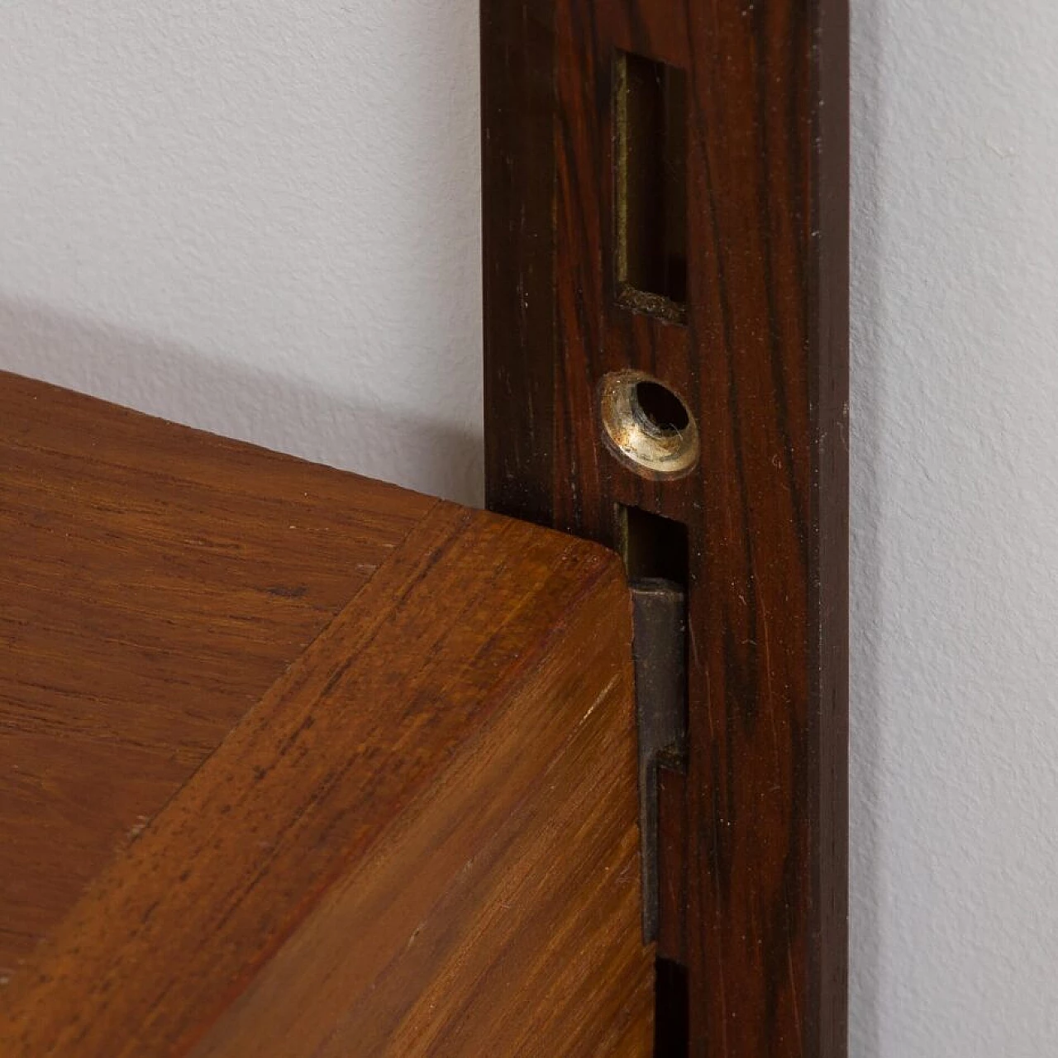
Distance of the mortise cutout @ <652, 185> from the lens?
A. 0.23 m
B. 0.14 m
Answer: A.
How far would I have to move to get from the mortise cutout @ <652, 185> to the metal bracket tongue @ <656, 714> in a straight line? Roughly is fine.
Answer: 0.05 m.
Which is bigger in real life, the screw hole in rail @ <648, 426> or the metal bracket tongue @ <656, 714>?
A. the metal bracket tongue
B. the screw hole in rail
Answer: A.
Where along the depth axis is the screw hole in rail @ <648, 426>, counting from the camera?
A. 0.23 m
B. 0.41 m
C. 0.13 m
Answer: A.
